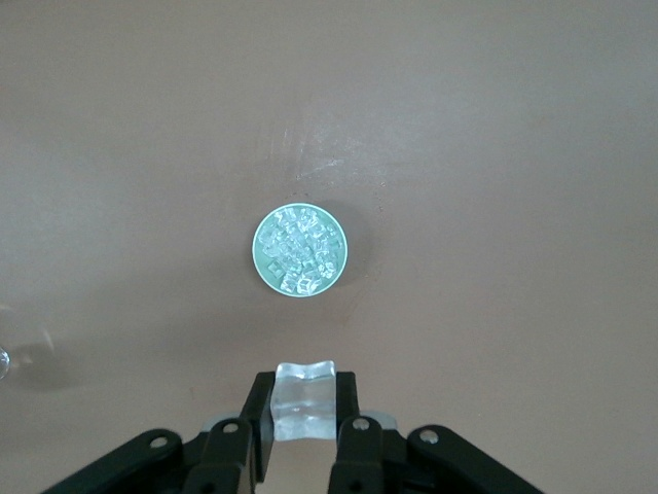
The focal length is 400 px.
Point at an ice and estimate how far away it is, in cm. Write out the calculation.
Pixel: (302, 406)
Opposite edges: (303, 364), (303, 437)
Span in pixels = 437 - 364 = 73 px
Actual span ≈ 2.6 cm
Depth = focal length * actual span / span in pixels = 400 * 2.6 / 73 = 14.2 cm
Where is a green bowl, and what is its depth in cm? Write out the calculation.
Pixel: (263, 261)
Opposite edges: (252, 250), (346, 250)
Span in pixels = 346 - 252 = 94 px
Actual span ≈ 13.4 cm
Depth = focal length * actual span / span in pixels = 400 * 13.4 / 94 = 57.0 cm
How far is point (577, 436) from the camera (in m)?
0.666
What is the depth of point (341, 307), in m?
0.629
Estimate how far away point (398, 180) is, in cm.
60.0
